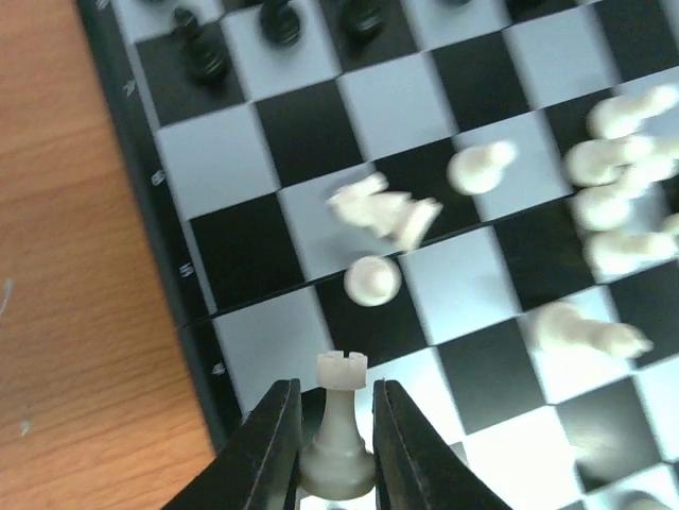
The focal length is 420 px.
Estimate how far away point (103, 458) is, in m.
0.14
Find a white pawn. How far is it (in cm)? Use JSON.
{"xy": [477, 167], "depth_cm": 12.8}
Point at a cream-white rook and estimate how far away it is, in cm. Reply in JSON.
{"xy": [619, 116], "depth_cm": 13.6}
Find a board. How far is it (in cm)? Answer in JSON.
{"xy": [237, 164], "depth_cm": 13.7}
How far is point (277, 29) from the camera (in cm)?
13.5
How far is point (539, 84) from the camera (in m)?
0.15
